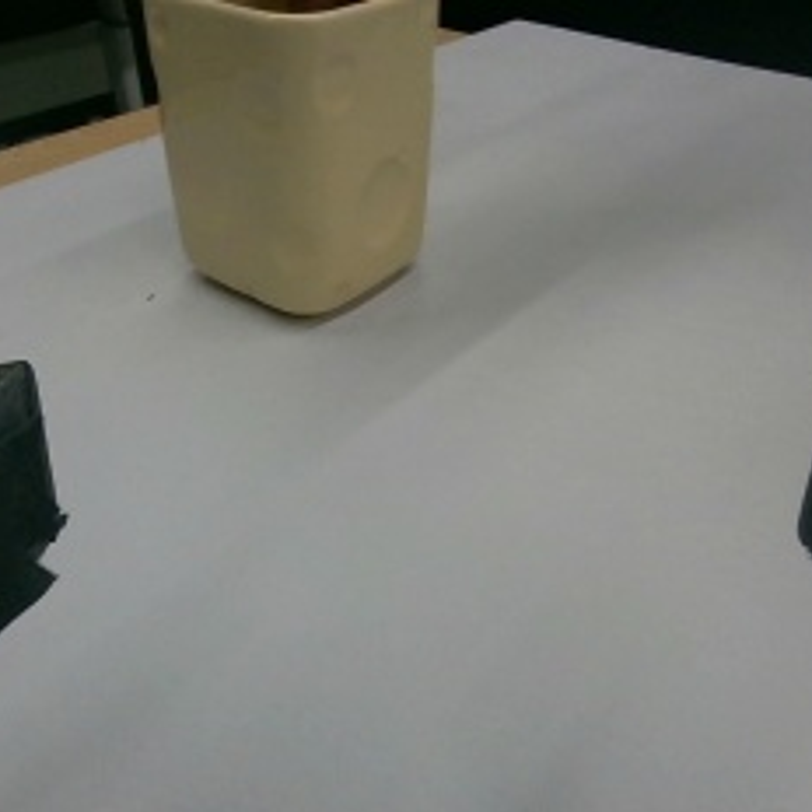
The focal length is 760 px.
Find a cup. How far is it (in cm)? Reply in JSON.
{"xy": [295, 78], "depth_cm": 22.8}
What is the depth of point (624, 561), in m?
0.206
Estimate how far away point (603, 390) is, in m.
0.265
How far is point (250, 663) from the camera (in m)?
0.180
